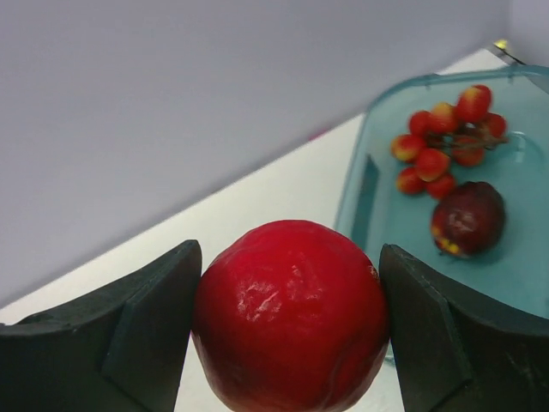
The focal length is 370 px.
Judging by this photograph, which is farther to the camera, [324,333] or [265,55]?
[265,55]

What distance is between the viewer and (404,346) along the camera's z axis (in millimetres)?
112

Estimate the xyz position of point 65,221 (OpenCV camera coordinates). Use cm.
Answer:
(-34.6, 2.5, 63.7)

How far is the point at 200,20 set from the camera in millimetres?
461

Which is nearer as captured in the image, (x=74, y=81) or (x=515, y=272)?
(x=515, y=272)

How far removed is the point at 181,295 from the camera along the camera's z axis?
124mm

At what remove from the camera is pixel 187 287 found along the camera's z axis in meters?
0.129

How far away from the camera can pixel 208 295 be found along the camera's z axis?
0.121 m

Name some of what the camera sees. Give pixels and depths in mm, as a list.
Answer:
- red round ball (290,313): 105 mm
- dark maroon fruit (468,219): 372 mm

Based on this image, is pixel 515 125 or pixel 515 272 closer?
pixel 515 272

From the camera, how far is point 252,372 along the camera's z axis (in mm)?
107

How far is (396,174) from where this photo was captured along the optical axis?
50.0 centimetres

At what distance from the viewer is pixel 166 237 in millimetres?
647

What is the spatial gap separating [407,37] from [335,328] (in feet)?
1.844

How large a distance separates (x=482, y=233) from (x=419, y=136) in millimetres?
145

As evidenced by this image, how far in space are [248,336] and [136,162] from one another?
53.5 centimetres

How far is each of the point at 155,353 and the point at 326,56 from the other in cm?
51.9

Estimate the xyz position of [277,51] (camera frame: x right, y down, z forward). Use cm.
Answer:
(0.5, -21.3, 51.6)
